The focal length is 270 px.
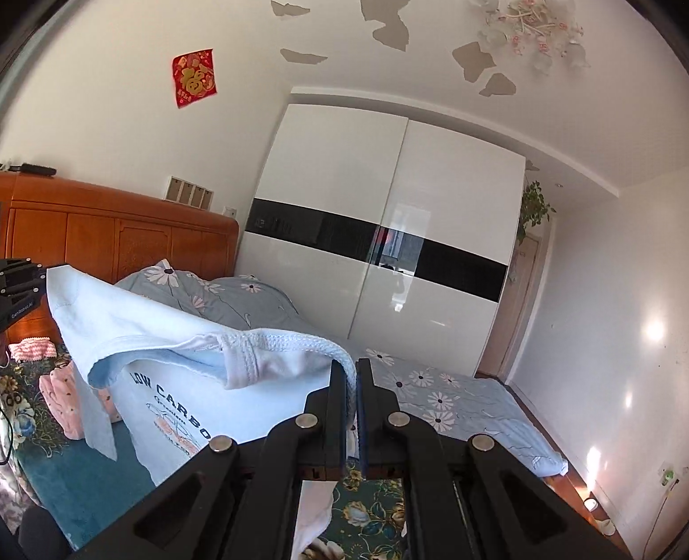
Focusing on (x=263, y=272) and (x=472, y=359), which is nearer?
(x=472, y=359)

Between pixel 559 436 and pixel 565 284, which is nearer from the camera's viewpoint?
pixel 559 436

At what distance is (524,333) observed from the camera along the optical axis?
9.353 feet

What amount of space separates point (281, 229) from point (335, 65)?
1403 mm

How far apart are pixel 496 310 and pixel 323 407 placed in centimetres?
202.3

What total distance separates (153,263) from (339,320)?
1.314m

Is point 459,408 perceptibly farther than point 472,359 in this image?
No

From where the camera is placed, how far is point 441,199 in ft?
6.025

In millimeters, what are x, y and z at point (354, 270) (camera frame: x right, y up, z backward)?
(72, 69, -1972)

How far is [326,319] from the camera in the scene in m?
1.999

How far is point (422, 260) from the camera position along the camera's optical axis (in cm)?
188.7

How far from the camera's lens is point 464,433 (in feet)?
2.700

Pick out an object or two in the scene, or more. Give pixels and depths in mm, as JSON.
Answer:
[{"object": "grey daisy-print duvet", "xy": [437, 404], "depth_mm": 1078}, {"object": "teal floral sheet", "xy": [361, 515], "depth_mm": 465}]

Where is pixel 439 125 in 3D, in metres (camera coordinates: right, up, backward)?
(0.790, 1.319, -1.957)

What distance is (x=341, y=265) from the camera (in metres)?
1.989

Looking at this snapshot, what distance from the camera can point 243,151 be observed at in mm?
1803

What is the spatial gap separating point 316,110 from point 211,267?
154.0 centimetres

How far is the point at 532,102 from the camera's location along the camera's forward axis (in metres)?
1.225
